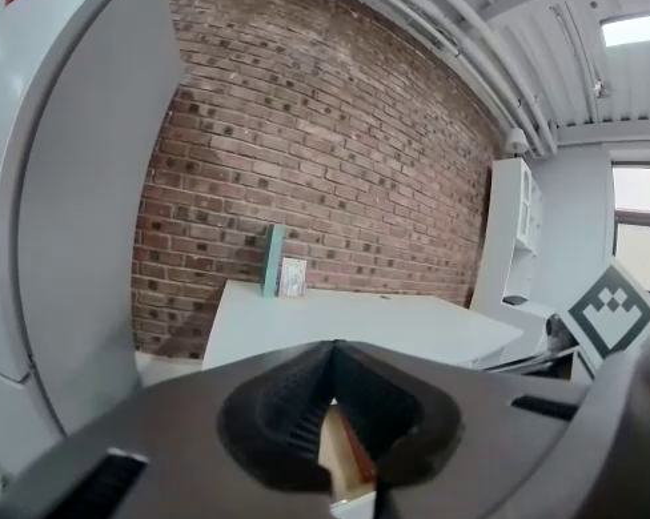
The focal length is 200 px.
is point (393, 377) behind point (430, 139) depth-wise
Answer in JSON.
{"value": false}
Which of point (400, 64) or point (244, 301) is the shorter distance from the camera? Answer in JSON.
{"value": "point (244, 301)"}
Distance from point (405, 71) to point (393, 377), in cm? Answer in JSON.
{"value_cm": 149.0}
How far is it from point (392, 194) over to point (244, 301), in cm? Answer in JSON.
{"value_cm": 84.9}
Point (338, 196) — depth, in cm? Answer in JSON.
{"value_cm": 86.3}
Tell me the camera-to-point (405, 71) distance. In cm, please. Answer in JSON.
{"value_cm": 86.7}
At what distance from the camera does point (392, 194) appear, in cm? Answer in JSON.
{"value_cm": 97.7}
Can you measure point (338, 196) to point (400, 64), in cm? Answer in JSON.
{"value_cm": 95.5}
